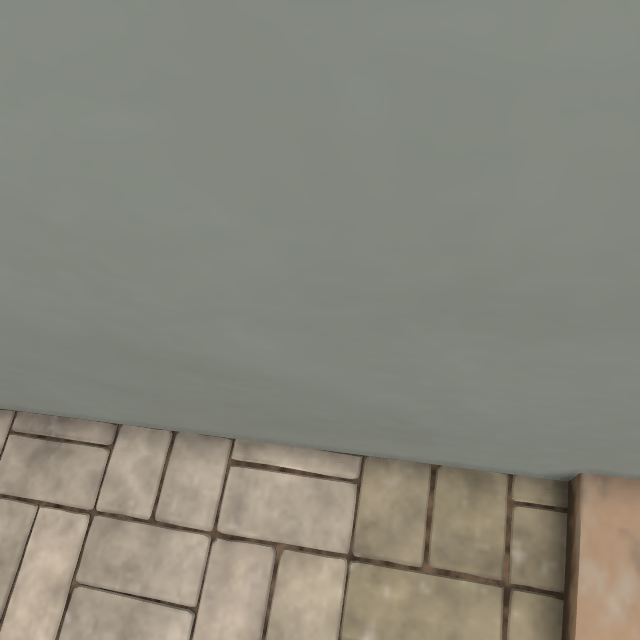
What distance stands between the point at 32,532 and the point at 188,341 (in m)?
0.678

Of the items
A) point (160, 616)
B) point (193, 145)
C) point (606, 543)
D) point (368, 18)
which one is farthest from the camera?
point (160, 616)

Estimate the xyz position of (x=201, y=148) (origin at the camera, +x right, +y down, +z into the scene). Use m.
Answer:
(-0.046, -0.067, 0.228)

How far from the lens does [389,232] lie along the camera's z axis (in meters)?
0.264

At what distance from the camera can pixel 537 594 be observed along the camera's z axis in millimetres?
757

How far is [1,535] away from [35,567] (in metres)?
0.088

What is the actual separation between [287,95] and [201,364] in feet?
1.224

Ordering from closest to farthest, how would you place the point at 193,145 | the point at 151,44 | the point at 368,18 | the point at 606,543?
the point at 368,18 → the point at 151,44 → the point at 193,145 → the point at 606,543

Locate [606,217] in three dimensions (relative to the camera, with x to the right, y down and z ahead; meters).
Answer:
(0.111, -0.040, 0.227)

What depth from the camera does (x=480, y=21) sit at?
0.511 feet

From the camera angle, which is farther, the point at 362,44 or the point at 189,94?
the point at 189,94

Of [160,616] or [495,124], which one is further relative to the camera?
[160,616]

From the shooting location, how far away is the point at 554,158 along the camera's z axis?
20.1 centimetres

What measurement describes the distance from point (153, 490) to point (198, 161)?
0.798m

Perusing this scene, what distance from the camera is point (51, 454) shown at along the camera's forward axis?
99.4cm

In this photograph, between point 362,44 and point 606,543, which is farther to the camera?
point 606,543

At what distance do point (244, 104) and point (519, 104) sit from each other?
90mm

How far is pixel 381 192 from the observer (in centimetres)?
23.6

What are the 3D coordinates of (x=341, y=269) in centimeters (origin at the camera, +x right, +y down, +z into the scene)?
(1.1, -2.6, 30.7)

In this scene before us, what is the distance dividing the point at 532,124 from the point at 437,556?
2.394 ft

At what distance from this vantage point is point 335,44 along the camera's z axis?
0.171 metres

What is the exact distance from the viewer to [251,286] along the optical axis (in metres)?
0.347

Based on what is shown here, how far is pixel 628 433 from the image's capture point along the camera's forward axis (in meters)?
0.518
